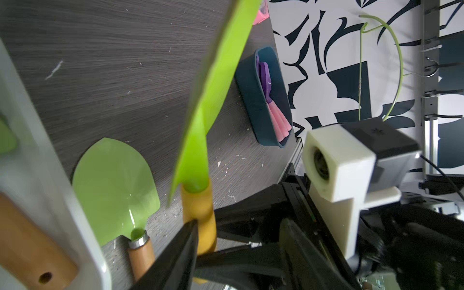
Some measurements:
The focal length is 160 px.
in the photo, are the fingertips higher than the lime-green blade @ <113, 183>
No.
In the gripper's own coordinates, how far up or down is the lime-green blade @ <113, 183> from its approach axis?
It's 2.6 cm down.
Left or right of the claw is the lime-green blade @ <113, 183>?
From what I can see, left.
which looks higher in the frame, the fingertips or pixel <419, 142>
In the frame, pixel <419, 142> appears higher than the fingertips.
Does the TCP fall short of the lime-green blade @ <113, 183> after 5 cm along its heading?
Yes.
